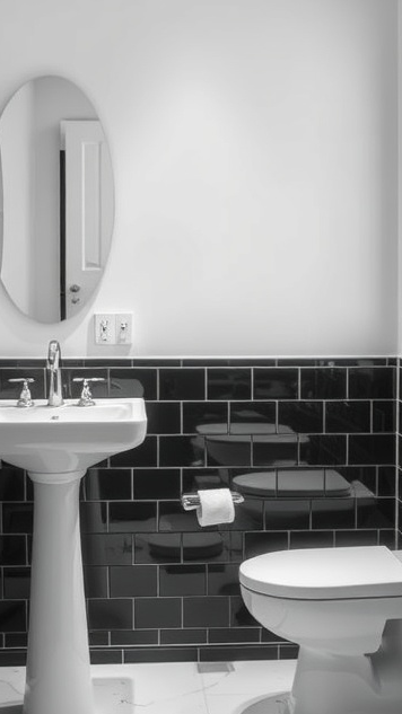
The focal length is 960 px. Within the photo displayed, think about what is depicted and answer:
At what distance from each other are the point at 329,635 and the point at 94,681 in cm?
92

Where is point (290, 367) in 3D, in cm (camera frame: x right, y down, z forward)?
(30, 3, 321)

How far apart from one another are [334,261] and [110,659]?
1540 millimetres

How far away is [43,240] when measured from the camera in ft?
10.4

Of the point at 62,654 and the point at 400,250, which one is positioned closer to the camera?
the point at 62,654

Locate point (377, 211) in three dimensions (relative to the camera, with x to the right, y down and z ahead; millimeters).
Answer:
(596, -491, 3260)

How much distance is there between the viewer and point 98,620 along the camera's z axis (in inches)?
127

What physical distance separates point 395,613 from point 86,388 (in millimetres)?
1129

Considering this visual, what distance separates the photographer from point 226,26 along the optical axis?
3.19 m

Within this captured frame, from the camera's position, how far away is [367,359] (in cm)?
325

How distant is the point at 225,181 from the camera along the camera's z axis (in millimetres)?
3218

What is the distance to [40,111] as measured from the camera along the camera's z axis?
315cm

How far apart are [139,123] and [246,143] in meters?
0.36

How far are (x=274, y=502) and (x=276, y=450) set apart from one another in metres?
0.18

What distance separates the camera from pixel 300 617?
2.56 m

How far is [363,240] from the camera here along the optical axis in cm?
326

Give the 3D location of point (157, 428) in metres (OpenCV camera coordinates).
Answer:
(-0.14, 0.24, 3.20)

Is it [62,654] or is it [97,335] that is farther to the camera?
[97,335]

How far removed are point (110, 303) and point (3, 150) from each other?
0.61 metres

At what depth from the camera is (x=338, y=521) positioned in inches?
129

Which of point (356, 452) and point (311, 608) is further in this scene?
point (356, 452)
